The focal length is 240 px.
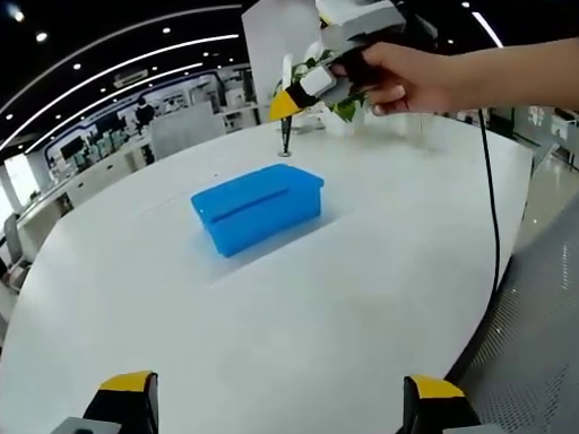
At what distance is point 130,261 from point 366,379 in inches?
14.75

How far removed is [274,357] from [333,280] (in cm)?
10.3

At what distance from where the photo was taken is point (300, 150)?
2.147 ft

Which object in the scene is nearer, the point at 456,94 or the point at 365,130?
the point at 456,94

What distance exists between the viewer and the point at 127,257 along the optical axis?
13.34 inches

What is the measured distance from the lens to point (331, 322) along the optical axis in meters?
0.199

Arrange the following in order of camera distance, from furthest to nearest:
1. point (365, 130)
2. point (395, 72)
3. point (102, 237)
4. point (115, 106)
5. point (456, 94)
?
point (115, 106), point (365, 130), point (102, 237), point (395, 72), point (456, 94)

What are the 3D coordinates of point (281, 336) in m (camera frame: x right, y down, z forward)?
(-0.007, 0.105, 0.193)

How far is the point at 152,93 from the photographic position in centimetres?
395.7

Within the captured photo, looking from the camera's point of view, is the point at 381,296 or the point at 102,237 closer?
the point at 381,296

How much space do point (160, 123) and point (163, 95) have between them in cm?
382.6

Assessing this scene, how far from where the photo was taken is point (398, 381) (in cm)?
14.0

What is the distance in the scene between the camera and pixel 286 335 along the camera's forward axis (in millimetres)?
193

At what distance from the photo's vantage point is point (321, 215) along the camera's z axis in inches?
13.96

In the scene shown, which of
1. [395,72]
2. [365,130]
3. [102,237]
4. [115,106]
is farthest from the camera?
[115,106]

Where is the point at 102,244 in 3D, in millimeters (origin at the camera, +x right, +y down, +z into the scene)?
(-402, 39, 398)

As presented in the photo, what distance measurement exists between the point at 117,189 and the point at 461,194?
1056mm

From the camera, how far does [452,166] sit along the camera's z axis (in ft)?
1.617

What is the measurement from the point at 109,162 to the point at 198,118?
4.189 ft

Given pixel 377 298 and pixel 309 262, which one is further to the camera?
pixel 309 262

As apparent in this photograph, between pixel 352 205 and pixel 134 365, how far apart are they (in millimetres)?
365

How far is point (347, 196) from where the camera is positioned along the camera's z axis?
0.396m

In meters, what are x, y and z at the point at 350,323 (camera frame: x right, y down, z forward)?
(0.056, 0.094, 0.195)
